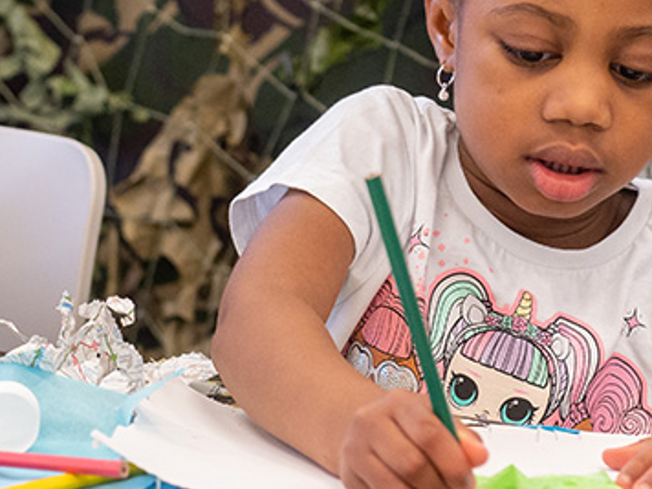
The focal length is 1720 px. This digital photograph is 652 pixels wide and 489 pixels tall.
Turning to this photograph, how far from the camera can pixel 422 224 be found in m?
1.22

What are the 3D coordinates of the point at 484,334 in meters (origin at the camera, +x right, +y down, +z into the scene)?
(0.10, 0.06, 1.18)

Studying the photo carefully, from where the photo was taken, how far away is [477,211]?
1227mm

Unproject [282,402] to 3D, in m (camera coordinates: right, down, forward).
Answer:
(-0.02, 0.08, 0.87)

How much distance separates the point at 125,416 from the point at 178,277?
1.25m

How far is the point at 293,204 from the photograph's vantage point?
113cm

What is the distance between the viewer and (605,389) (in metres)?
1.18

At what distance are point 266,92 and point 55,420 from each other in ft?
4.05

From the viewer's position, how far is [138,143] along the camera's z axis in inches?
83.1

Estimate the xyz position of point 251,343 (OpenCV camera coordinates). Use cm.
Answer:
(-4, 5, 95)

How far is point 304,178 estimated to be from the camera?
1.13 meters

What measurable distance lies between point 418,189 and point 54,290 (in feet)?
1.13

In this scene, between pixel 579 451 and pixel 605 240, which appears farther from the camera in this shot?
pixel 605 240

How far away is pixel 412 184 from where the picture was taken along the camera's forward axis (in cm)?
122

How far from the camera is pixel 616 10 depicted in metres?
1.08

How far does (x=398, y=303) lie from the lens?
46.9 inches

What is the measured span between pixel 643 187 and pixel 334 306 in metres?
0.25

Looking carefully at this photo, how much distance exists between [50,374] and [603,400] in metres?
0.44

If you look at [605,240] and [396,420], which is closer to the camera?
[396,420]

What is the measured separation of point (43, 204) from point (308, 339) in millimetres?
528
